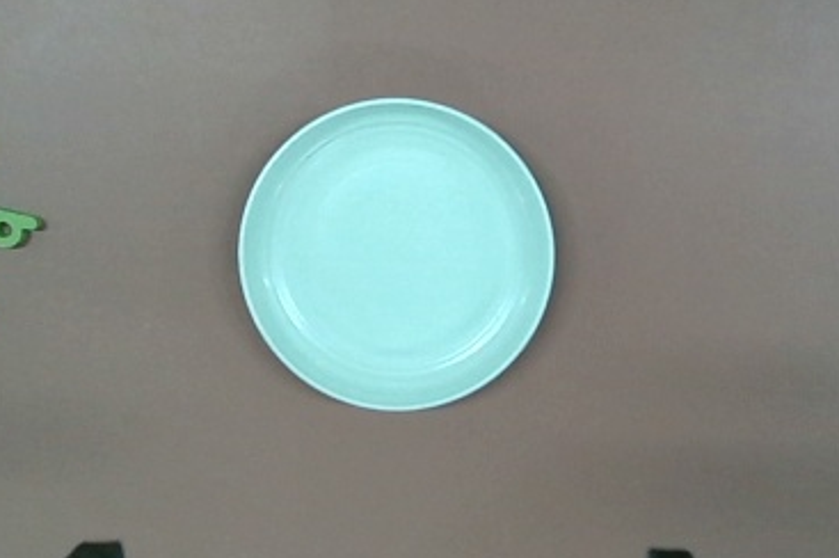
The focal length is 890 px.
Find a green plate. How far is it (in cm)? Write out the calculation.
Location: (396, 229)
Edge pixels: (285, 144), (507, 365)
Span in pixels = √((507 − 285)² + (365 − 144)²) = 313 px
Physical span ≈ 19.9 cm
Distance = focal length × physical span / span in pixels = 890 × 19.9 / 313 = 56.6 cm
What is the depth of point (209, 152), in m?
0.576
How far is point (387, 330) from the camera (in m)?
0.585
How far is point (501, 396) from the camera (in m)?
0.596
